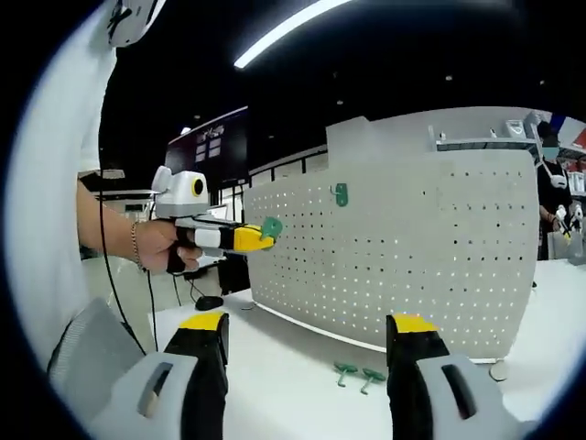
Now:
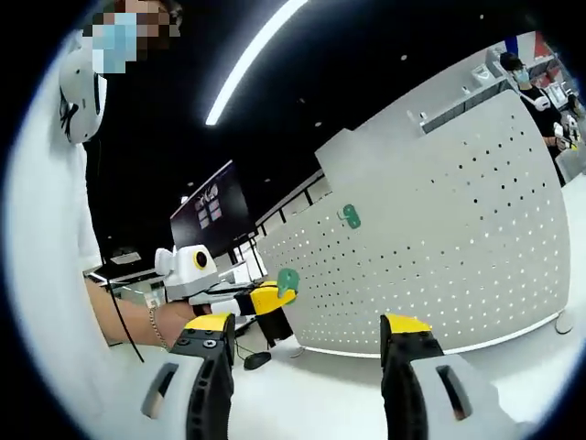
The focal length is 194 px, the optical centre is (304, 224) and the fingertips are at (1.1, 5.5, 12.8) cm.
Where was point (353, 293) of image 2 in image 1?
[319, 265]
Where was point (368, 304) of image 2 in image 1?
[328, 280]
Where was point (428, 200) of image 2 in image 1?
[415, 208]
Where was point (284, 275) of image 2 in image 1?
[269, 223]
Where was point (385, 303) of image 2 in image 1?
[344, 284]
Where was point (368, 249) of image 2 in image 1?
[346, 229]
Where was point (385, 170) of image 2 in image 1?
[387, 166]
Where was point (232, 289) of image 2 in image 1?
[217, 222]
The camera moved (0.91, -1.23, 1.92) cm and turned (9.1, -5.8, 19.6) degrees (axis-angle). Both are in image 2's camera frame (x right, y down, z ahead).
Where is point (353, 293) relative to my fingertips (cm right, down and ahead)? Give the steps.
Match in image 1: (319, 265)
Lens distortion: small
Corrected for the turn = (319, 265) rotated by (-9.1, 5.8, -19.6) degrees = (359, 287)
Shift in x = 359 − 353 = 6 px, too small to triangulate
Depth by eye ≈ 36.5 cm
Right of the camera ≈ 9.9 cm
Down from the camera ≈ 13.9 cm
Offset = (right, down, depth) − fingertips = (9.9, 13.9, 36.5) − (1.1, 5.5, 12.8) = (8.8, 8.4, 23.7) cm
Between the fingers? no
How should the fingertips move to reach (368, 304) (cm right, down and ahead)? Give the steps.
Match in image 1: (328, 280)
Lens distortion: small
Corrected for the turn = (328, 280) rotated by (-9.1, 5.8, -19.6) degrees = (374, 300)
Shift in x = 374 − 368 = 6 px, too small to triangulate
Depth by eye ≈ 34.4 cm
Right of the camera ≈ 12.5 cm
Down from the camera ≈ 15.7 cm
Offset = (right, down, depth) − fingertips = (12.5, 15.7, 34.4) − (1.1, 5.5, 12.8) = (11.4, 10.2, 21.6) cm
Between the fingers? no
